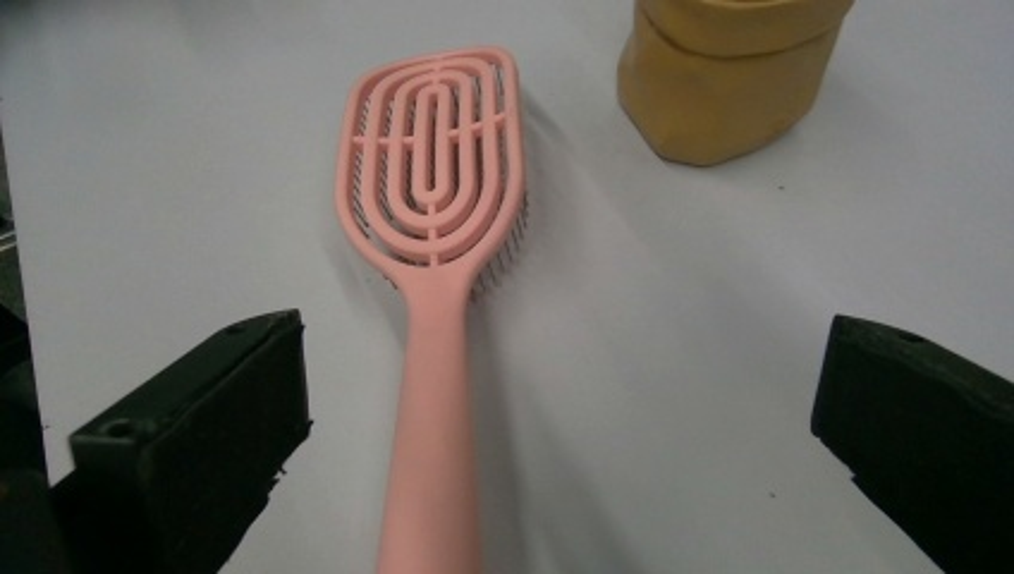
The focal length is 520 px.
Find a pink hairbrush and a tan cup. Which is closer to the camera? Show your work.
Pink hairbrush: at (431, 156), depth ≈ 20.5 cm
Tan cup: at (723, 60), depth ≈ 18.2 cm
Compare the depths: 18.2 < 20.5
Answer: tan cup
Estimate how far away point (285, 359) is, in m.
0.081
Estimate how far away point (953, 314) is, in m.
0.192
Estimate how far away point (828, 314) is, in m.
0.195
